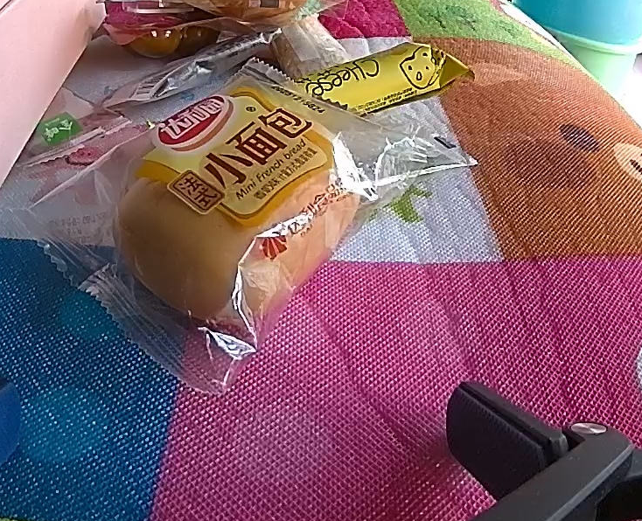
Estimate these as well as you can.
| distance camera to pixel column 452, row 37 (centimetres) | 36.6 |
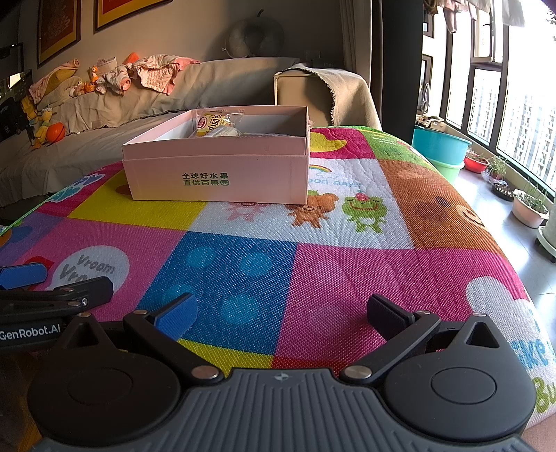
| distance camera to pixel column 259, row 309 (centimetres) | 15.3 |
